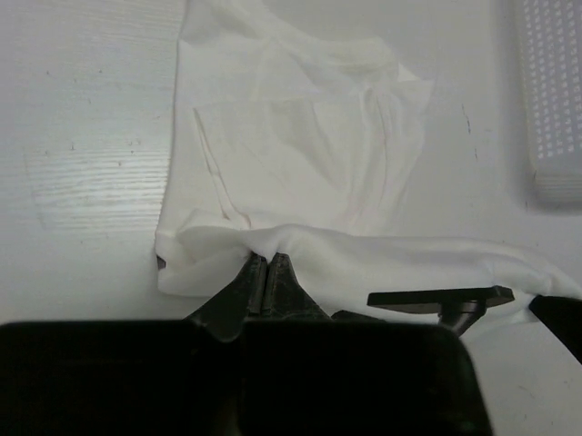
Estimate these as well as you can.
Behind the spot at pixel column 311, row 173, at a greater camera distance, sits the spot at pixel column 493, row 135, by 9.3 cm.
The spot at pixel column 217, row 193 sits 31.3 cm from the camera.
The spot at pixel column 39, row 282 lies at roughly 26.2 cm from the camera.
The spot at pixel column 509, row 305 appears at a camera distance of 23.3 cm.
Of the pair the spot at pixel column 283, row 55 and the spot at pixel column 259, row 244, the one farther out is the spot at pixel column 283, row 55.
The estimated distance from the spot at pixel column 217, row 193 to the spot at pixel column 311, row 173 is 9.4 cm.
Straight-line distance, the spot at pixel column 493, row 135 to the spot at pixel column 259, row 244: 40.6 cm.
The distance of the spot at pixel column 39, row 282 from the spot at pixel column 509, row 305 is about 33.2 cm.
